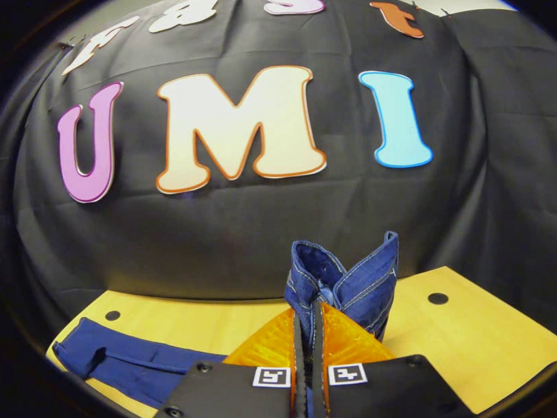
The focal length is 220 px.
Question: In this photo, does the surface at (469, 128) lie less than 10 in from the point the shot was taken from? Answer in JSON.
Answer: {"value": false}

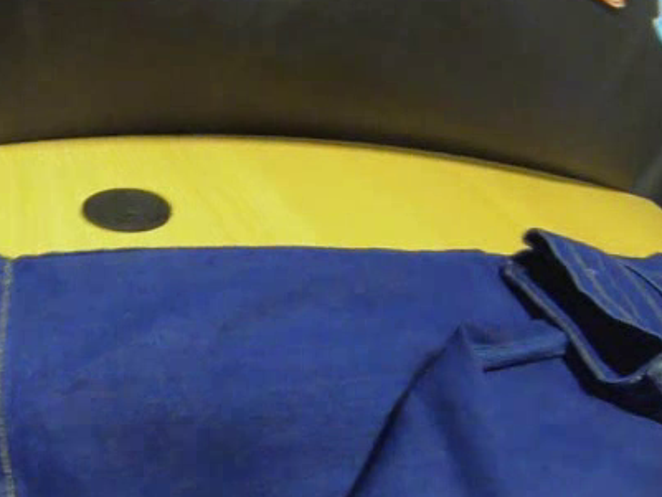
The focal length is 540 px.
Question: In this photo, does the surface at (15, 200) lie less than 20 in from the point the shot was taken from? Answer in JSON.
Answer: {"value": true}

